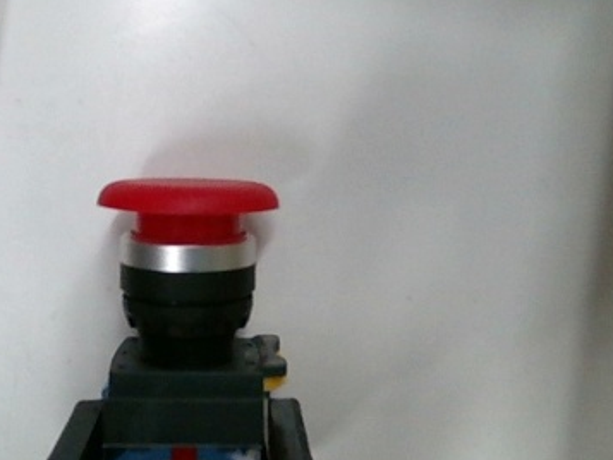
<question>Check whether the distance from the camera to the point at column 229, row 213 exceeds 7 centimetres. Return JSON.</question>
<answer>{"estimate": true}</answer>
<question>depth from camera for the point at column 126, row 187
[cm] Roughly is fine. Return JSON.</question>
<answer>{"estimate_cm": 13}</answer>
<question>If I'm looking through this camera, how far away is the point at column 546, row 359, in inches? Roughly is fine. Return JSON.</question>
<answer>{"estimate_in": 7}</answer>
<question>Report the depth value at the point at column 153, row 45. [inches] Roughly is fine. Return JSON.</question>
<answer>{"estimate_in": 6}</answer>
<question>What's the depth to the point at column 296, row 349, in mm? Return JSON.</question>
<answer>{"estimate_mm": 168}</answer>
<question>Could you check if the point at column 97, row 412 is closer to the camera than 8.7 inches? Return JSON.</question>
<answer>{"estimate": true}</answer>
